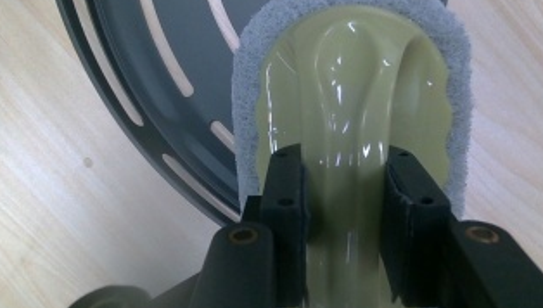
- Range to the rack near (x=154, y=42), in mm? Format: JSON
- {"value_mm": 236}
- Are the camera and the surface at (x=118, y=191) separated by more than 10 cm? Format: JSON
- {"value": true}
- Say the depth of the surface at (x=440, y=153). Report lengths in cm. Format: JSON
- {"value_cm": 11.9}
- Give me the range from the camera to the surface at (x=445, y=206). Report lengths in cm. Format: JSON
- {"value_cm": 7.3}
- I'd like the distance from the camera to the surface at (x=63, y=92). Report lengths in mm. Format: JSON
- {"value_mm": 248}
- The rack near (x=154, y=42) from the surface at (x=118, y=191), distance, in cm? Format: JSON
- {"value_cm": 9.8}
